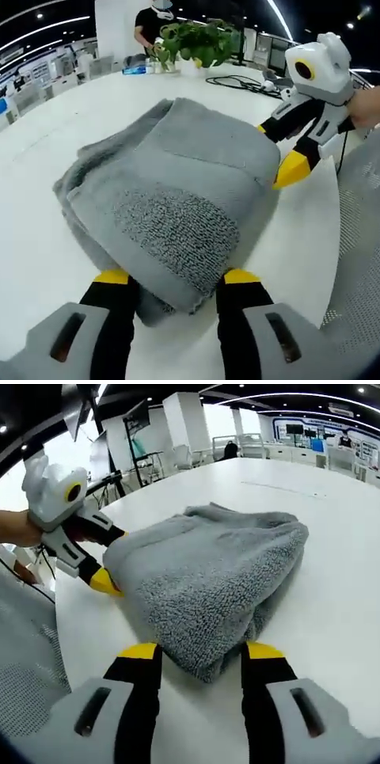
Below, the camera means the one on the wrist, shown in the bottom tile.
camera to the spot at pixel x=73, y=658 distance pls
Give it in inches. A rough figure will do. 6 inches
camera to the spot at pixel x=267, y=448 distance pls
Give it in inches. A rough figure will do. 75 inches
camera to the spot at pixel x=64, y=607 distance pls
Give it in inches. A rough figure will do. 9 inches
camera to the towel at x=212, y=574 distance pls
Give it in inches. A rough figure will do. 5 inches
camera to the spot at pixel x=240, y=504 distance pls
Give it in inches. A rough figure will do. 13 inches
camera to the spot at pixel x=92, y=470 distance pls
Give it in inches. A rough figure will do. 29 inches
